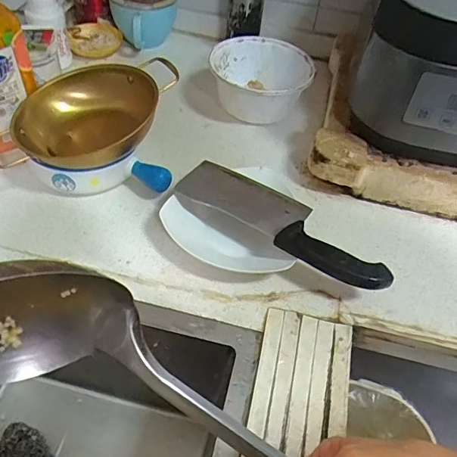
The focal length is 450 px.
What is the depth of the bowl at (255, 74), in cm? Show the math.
Opposite edges: (209, 68), (315, 68)
Physical span ≈ 17.4 cm
Span in pixels = 315 - 209 = 106 px
Distance = focal length * physical span / span in pixels = 450 * 17.4 / 106 = 73.9 cm
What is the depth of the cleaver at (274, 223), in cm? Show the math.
Opposite edges: (189, 172), (392, 280)
Physical span ≈ 27.5 cm
Span in pixels = sqrt((392 - 189)^2 + (280 - 172)^2) = 230 px
Distance = focal length * physical span / span in pixels = 450 * 27.5 / 230 = 53.8 cm
